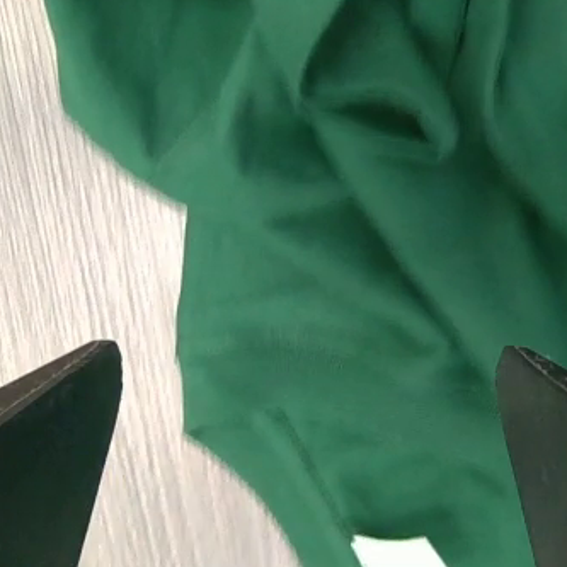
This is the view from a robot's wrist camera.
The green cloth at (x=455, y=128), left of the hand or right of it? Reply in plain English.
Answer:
With the gripper as reference, the green cloth at (x=455, y=128) sits to the right.
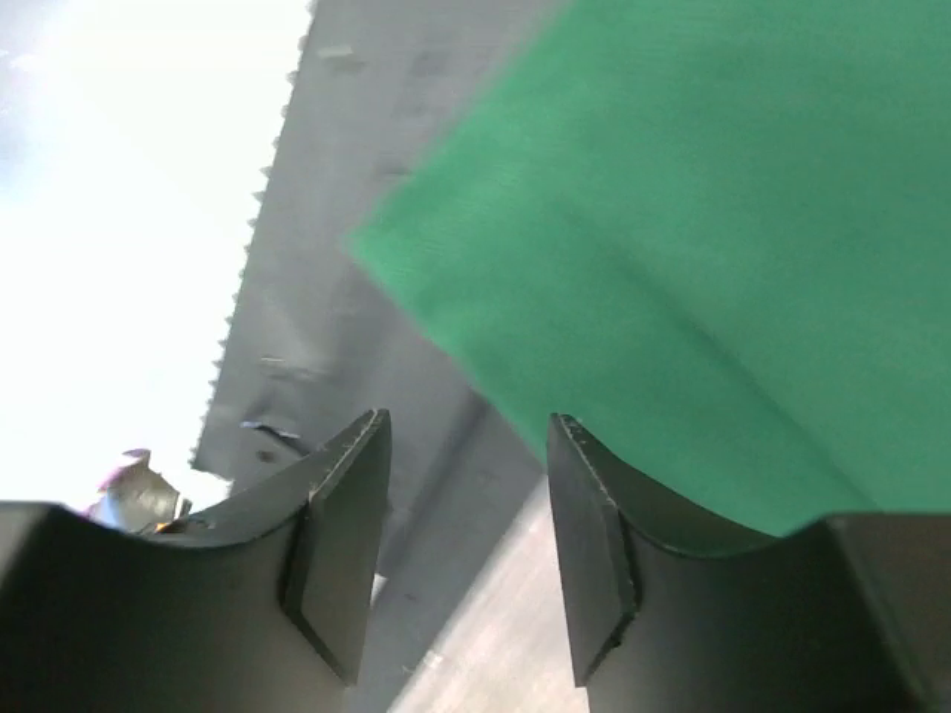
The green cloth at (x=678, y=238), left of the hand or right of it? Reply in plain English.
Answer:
With the gripper as reference, the green cloth at (x=678, y=238) sits to the right.
